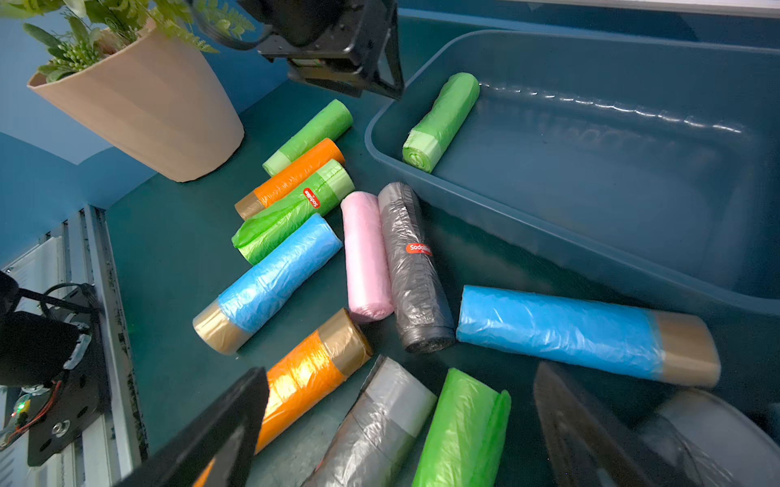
Question: Which way, left or right in the image, would the blue roll at (616, 339) be shoved if the bright green roll at (429, 139) were pushed straight into it?
A: left
B: right
Answer: B: right

Question: Would the blue roll at (616, 339) sit on the right once the photo is rotated through 180 degrees?
A: no
B: yes
Answer: A: no

Question: From the camera's view, to catch the grey roll at (423, 315) before it topples sideways into the orange roll at (293, 175), put the support on its right or left side?
A: left
B: right
Answer: A: left

Question: If the image gets a direction arrow showing which way the orange roll at (293, 175) must move to reach the gripper, does it point left or right?
A: right
B: left
Answer: A: right

Question: If both were identical tools, which would look smaller to this wrist camera, the blue roll at (616, 339) or the orange roll at (293, 175)?
A: the blue roll
B: the orange roll
Answer: B: the orange roll

Question: If the gripper ignored the item closer to the image's top edge, which of the bright green roll at (429, 139) or the blue roll at (616, 339) would it pick?
A: the blue roll
B: the bright green roll
Answer: A: the blue roll

